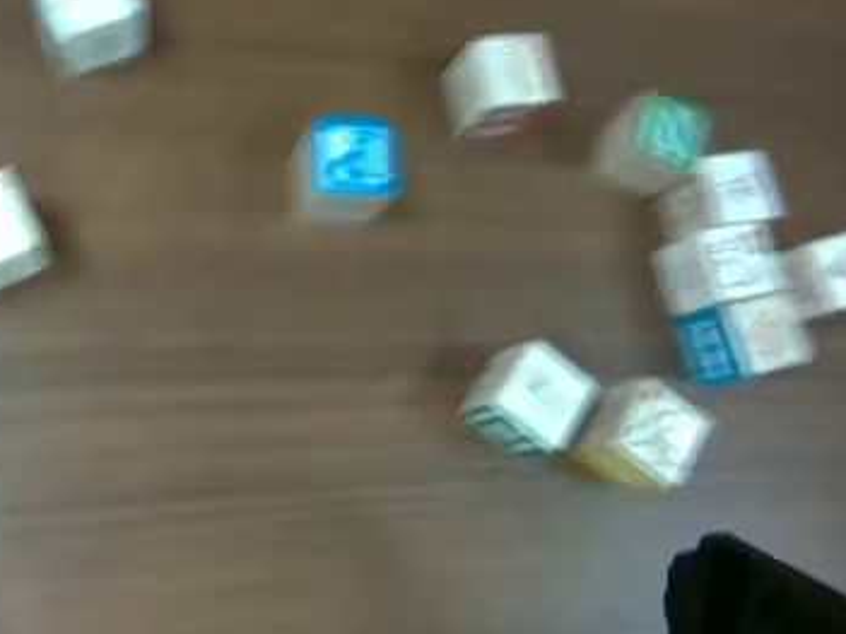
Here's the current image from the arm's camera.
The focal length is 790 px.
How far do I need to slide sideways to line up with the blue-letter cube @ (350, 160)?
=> Right by 1.4 cm
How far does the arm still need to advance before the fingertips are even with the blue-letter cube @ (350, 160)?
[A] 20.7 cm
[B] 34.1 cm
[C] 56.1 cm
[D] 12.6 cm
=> [A] 20.7 cm
